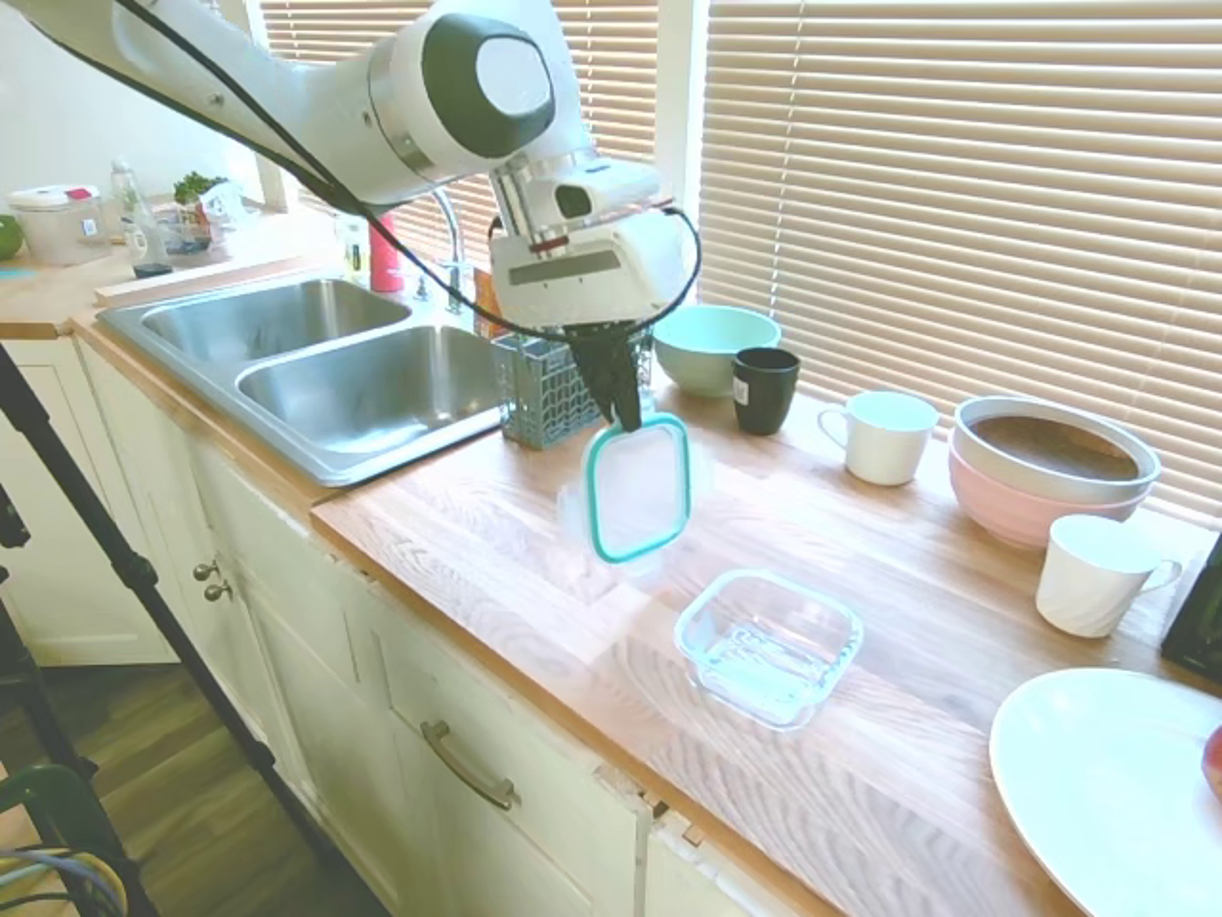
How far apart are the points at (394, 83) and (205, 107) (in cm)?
10.9
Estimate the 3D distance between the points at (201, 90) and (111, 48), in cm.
6.7
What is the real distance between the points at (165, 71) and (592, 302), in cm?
30.2
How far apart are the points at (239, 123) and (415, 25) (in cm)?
12.2
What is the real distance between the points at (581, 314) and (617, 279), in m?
0.059
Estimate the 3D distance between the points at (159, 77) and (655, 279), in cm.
31.1
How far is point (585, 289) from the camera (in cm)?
58.3
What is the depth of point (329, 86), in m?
0.483
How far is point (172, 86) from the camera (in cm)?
41.2
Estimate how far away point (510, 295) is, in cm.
65.6
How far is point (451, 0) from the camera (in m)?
0.469
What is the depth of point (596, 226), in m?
0.529
